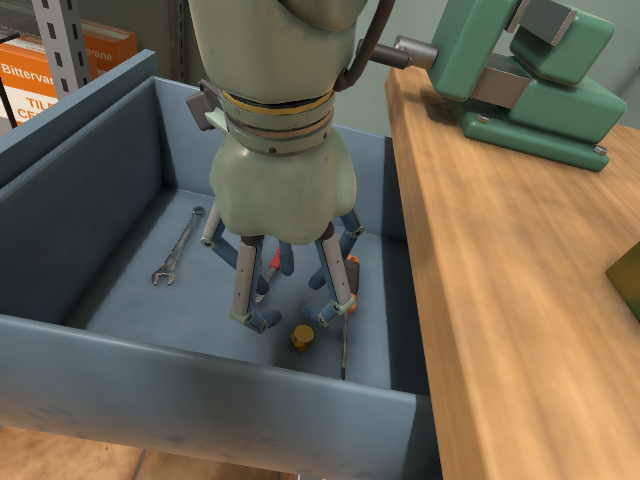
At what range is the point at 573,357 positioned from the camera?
0.190 m

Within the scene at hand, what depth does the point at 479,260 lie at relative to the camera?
23.2cm

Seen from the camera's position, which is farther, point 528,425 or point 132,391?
point 132,391

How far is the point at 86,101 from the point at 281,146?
12.93 inches

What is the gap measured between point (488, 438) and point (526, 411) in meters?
0.027

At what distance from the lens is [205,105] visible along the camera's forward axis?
258 millimetres

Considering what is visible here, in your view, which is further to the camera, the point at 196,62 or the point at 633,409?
the point at 196,62

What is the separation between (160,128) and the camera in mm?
568

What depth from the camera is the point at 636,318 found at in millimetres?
223

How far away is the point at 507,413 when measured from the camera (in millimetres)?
157

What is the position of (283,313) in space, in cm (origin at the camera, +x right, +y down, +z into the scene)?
(-5.1, 10.3, 50.4)

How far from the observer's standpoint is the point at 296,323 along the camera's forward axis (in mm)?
497

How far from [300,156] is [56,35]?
1.761ft

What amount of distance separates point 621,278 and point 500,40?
2.728 feet

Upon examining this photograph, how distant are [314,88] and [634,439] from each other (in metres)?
0.212

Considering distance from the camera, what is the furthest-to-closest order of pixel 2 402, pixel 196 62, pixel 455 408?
pixel 196 62 → pixel 2 402 → pixel 455 408

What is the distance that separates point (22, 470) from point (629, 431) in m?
1.078

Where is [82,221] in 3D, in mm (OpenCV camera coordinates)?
(-276, -22, 419)

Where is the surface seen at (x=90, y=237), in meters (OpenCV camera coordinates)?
(-0.283, -0.003, 0.444)

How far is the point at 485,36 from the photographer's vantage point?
321 millimetres

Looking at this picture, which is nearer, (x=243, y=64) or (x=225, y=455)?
(x=243, y=64)

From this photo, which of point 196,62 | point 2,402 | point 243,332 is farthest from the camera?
point 196,62

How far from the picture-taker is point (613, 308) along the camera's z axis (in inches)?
8.95
